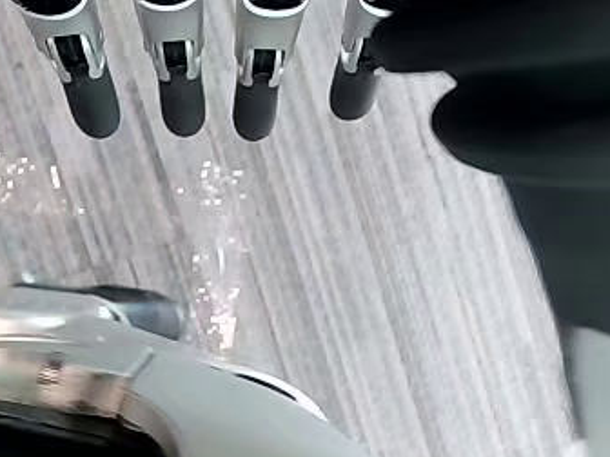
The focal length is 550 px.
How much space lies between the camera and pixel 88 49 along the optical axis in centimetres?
13.6

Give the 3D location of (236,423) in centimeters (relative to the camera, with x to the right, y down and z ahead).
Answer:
(-2.0, 5.7, 15.9)

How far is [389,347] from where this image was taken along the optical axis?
0.65 metres

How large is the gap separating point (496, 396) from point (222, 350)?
329 millimetres

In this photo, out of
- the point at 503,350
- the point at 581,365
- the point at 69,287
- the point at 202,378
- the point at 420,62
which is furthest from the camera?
the point at 503,350

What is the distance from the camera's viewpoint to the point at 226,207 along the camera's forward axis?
1.986 feet

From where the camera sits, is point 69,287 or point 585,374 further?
point 69,287

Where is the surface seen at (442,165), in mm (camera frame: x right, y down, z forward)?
(156, -73, 668)

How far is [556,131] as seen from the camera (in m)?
0.07

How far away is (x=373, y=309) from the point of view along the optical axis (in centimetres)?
64.6

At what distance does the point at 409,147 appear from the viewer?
65.9 centimetres

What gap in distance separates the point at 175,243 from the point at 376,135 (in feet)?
0.86

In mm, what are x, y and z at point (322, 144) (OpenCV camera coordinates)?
(18, -96, 634)

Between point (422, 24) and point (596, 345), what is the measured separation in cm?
6.4

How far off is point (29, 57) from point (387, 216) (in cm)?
43.3

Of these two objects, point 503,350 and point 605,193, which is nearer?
point 605,193

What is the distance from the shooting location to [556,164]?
0.07 metres

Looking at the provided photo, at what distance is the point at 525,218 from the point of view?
0.297ft

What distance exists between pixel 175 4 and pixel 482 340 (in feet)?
2.04

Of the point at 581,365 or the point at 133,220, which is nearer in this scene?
the point at 581,365

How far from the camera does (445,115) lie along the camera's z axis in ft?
0.25

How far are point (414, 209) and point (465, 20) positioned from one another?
60.7 cm

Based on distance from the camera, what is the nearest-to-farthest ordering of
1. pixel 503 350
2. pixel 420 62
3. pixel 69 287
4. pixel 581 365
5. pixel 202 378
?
pixel 420 62
pixel 581 365
pixel 202 378
pixel 69 287
pixel 503 350
